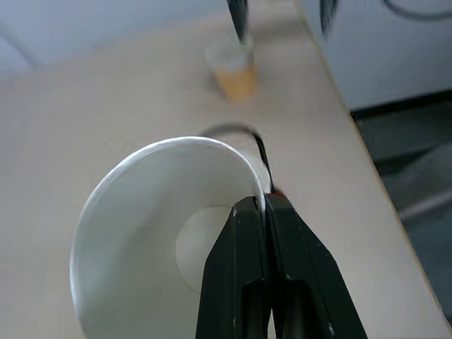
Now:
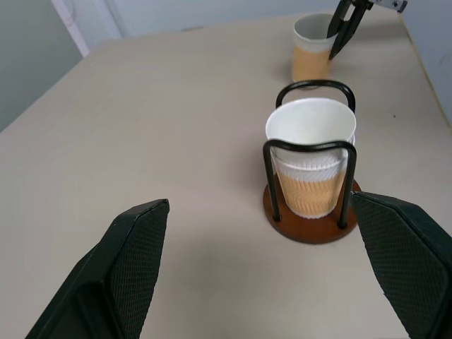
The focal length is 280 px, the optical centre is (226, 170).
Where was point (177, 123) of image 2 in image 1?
[113, 161]
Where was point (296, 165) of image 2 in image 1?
hidden
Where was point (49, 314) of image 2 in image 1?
on the gripper
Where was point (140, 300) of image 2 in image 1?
on the gripper
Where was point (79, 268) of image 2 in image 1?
on the gripper
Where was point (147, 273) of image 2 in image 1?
on the gripper
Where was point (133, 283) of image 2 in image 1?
on the gripper
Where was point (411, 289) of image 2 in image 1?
on the gripper
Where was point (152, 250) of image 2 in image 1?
on the gripper
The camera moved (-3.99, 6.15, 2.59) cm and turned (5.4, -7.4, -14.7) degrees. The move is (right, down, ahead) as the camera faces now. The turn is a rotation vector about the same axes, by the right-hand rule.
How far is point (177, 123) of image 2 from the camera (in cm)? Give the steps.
Same point in image 1: (113, 161)
Lens distortion: small
With the camera's turn undone = (113, 161) rotated by (-5.4, 7.4, 14.7) degrees = (155, 164)
Shift in y = 164 − 123 = 41 px
Pixels from centre = 164 − 170 = -6 px
Depth = (focal length × move down − pixels from centre × move ahead) ÷ shift = (280 × 6.15 − (-6) × 2.59) ÷ 41 = (1722 − (-15.54)) ÷ 41 = 1737.54 ÷ 41 = 42.4 cm
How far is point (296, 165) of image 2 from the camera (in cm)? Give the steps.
Same point in image 1: hidden, so can't triangulate
Estimated depth ≈ 21.9 cm
